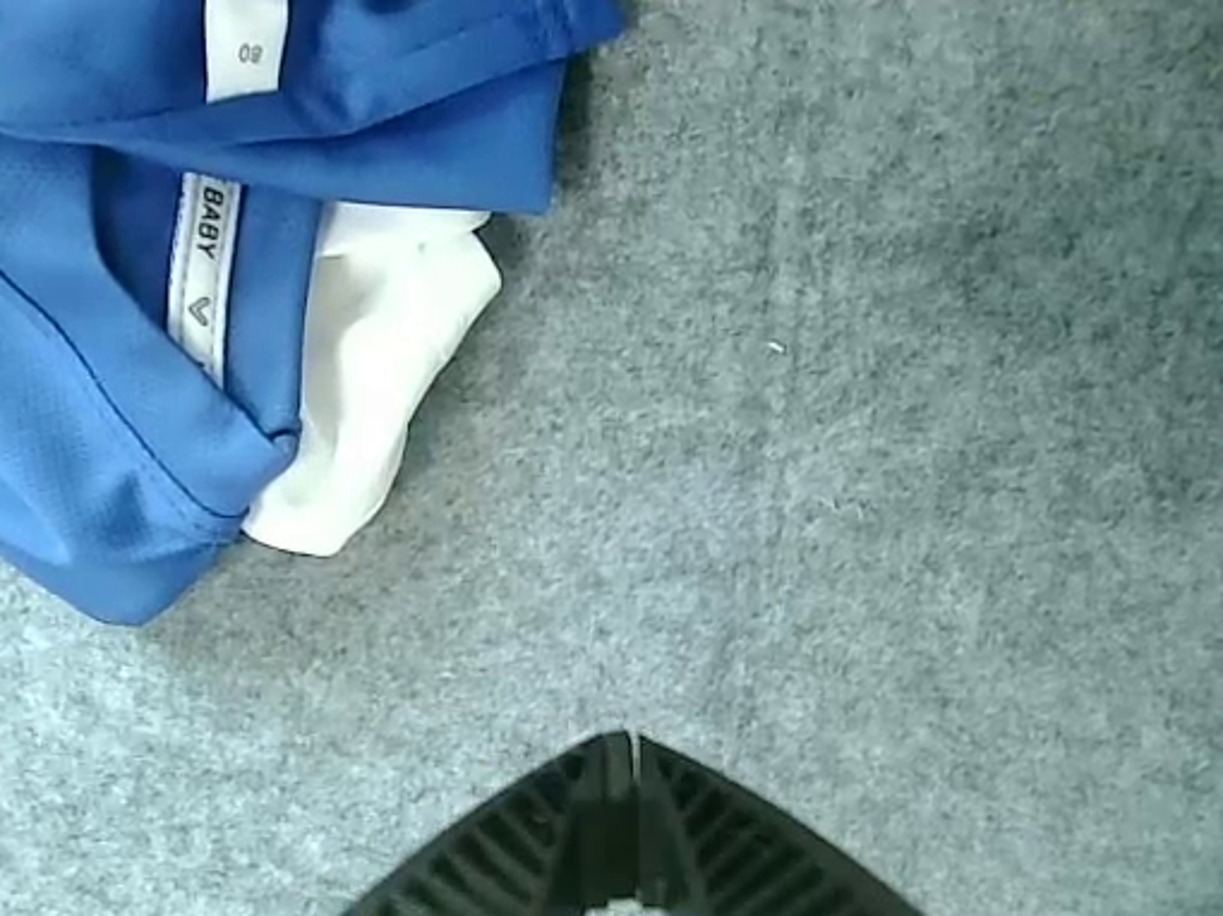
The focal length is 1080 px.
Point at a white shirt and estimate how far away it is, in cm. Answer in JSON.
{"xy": [377, 358], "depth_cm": 22.1}
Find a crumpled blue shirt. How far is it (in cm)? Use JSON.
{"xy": [80, 358], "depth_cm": 20.5}
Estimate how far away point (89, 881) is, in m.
0.286
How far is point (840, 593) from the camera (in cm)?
23.9
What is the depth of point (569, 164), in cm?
23.1
